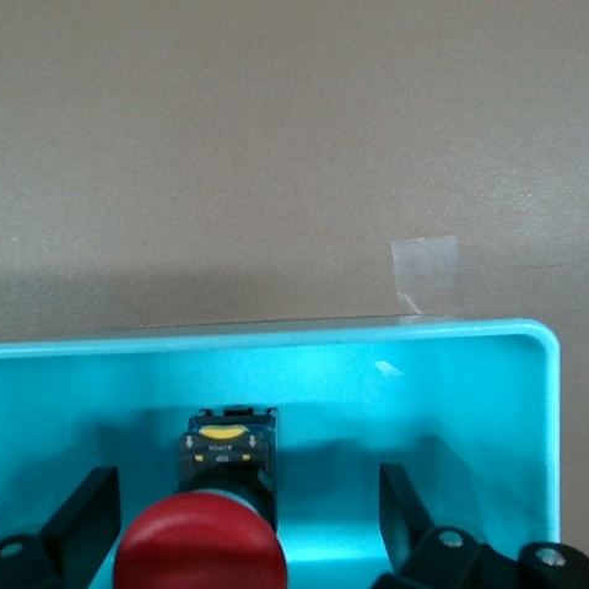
fingertip aim correction toward the yellow button at pixel (216, 432) (inches; positive means right and up): [+0, +1]
the yellow button at pixel (216, 432) range from camera (inches): 5
measured fingertip distance to the red button at pixel (194, 540) (inches): 3
